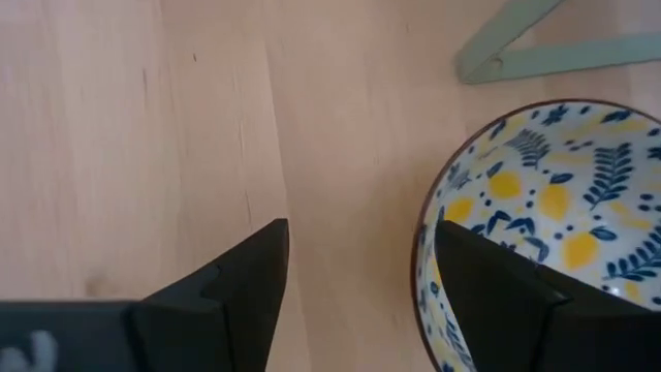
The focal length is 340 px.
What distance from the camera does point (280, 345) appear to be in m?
0.155

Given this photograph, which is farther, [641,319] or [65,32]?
[65,32]

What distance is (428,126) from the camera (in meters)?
0.169

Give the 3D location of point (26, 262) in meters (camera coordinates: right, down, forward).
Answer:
(-0.135, 0.034, 0.147)

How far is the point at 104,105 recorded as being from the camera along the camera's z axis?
154 millimetres

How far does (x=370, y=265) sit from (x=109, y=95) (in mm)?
147

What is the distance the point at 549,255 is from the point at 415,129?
0.283 ft

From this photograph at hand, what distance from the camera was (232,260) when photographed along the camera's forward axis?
0.075 metres

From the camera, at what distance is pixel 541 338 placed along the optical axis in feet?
0.197

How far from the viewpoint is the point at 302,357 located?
156mm

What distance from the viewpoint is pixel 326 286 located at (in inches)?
6.24

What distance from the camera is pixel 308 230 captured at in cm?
16.0

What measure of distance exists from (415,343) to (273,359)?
2.72 inches

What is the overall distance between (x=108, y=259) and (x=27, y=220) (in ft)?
0.130

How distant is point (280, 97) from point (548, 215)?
0.137 m

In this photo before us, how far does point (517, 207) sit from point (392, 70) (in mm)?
89

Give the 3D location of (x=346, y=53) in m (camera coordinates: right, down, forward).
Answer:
(0.009, -0.067, 0.168)

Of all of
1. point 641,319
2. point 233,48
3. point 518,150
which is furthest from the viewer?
point 233,48

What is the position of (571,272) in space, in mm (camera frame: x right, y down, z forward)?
(111, 40, 151)

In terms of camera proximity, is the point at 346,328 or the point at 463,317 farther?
the point at 346,328

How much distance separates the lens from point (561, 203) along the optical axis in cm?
14.8

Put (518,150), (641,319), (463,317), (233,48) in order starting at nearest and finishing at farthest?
(641,319), (463,317), (518,150), (233,48)

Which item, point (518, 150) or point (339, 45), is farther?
point (339, 45)
